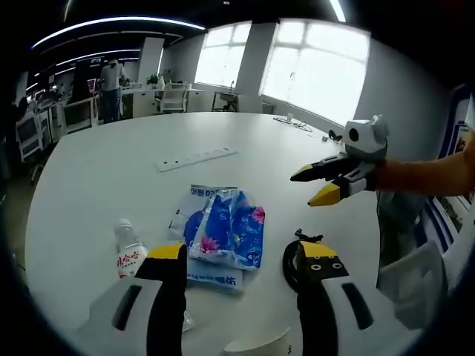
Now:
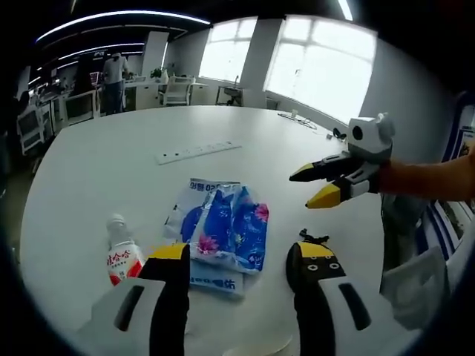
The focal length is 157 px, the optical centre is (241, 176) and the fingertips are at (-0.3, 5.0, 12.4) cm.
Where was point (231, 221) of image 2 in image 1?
[230, 223]
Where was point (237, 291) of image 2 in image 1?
[238, 286]
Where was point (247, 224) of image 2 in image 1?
[245, 225]
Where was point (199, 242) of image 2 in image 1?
[201, 243]
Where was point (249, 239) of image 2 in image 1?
[248, 240]
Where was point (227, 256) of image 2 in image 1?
[227, 254]
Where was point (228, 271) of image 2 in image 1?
[228, 268]
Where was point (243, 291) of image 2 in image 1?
[242, 286]
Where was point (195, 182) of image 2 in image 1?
[195, 188]
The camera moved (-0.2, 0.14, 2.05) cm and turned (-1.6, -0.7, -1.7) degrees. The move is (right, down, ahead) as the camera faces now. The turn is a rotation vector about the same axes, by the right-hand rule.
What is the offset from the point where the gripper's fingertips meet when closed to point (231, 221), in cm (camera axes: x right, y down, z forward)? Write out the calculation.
In image 1: (230, 223)
Lens distortion: small
Corrected for the turn = (230, 223) rotated by (1.6, 0.7, 1.7) degrees = (231, 218)
Disparity in y = 218 − 221 = -3 px, too small to triangulate
Estimated depth ≈ 21.3 cm
Right of the camera ≈ -1.5 cm
Down from the camera ≈ 6.3 cm
Offset = (right, down, depth) − fingertips = (-1.5, 6.3, 21.3) − (-0.3, 5.0, 12.4) = (-1.2, 1.3, 8.9) cm
Between the fingers? no
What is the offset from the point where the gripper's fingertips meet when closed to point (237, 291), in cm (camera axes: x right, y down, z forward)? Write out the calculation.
In image 1: (238, 286)
Lens distortion: noticeable, but triangulation still works here
Corrected for the turn = (238, 286) rotated by (1.6, 0.7, 1.7) degrees = (237, 279)
Disparity in y = 279 − 291 = -12 px
Pixels from centre = 279 − 176 = 103 px
Depth = (focal length × move down − pixels from centre × move ahead) ÷ disparity = (157 × 0.14 − 103 × 2.05) ÷ (-12) = (21.98 − 211.15) ÷ (-12) = -189.17 ÷ (-12) = 15.8 cm
Right of the camera ≈ -0.5 cm
Down from the camera ≈ 14.4 cm
Offset = (right, down, depth) − fingertips = (-0.5, 14.4, 15.8) − (-0.3, 5.0, 12.4) = (-0.2, 9.4, 3.4) cm
Between the fingers? no
